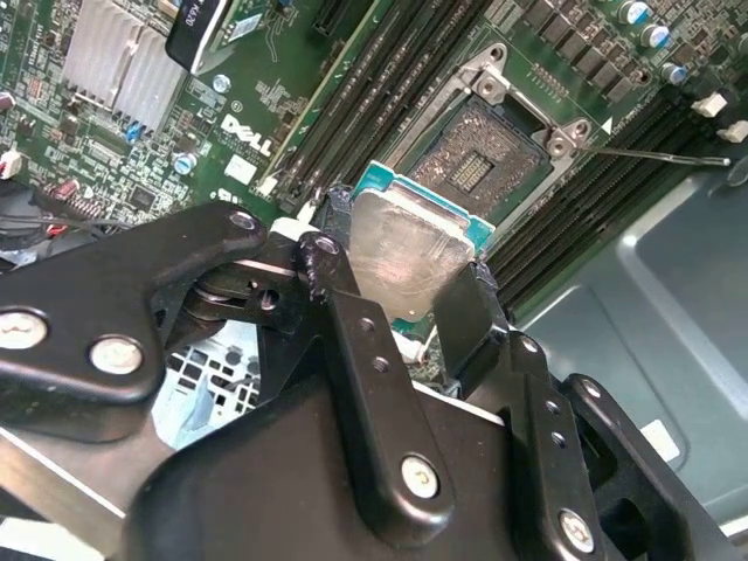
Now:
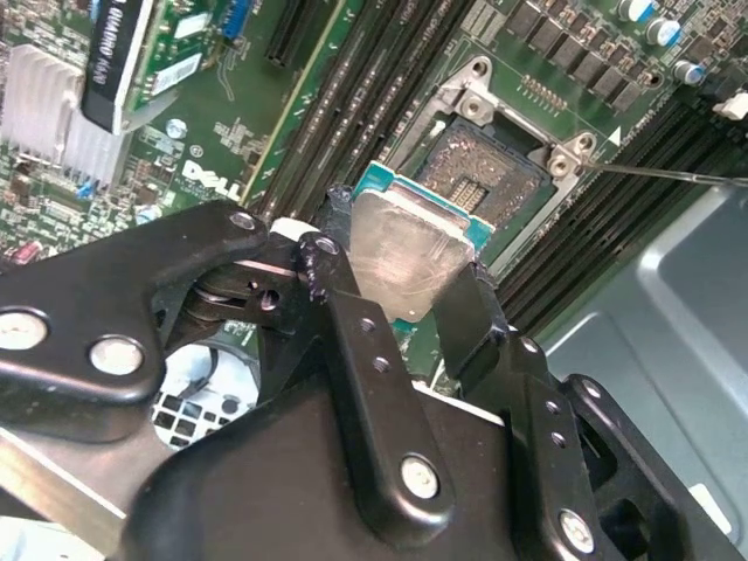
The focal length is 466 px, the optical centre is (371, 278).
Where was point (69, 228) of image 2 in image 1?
[108, 169]
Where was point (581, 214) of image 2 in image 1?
[572, 193]
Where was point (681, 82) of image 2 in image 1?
[667, 81]
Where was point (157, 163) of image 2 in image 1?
[199, 114]
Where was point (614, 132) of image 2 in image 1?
[606, 121]
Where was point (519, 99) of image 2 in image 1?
[528, 85]
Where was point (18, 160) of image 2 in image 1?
[72, 100]
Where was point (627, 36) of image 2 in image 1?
[623, 37]
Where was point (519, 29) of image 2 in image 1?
[534, 22]
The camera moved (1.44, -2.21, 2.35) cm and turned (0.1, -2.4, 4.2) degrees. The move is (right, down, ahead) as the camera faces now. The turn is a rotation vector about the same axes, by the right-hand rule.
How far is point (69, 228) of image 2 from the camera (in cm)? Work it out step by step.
In image 1: (108, 169)
Lens distortion: small
Without the rotation = (108, 169) rotated by (-0.1, 2.4, -4.2) degrees = (126, 191)
Disparity in x = 126 − 69 = 57 px
Pixels from centre = 126 − 371 = -245 px
Depth = (focal length × move right − pixels from centre × move ahead) ÷ disparity = (466 × 1.44 − (-245) × 2.35) ÷ 57 = (671.04 − (-575.75)) ÷ 57 = 1246.79 ÷ 57 = 21.9 cm
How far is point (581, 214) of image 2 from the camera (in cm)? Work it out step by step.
In image 1: (572, 193)
Lens distortion: small
Without the rotation = (572, 193) rotated by (-0.1, 2.4, -4.2) degrees = (589, 177)
Disparity in y = 177 − 214 = -37 px
Pixels from centre = 177 − 278 = -101 px
Depth = (focal length × move down − pixels from centre × move ahead) ÷ disparity = (466 × (-2.21) − (-101) × 2.35) ÷ (-37) = (-1029.86 − (-237.35)) ÷ (-37) = -792.51 ÷ (-37) = 21.4 cm
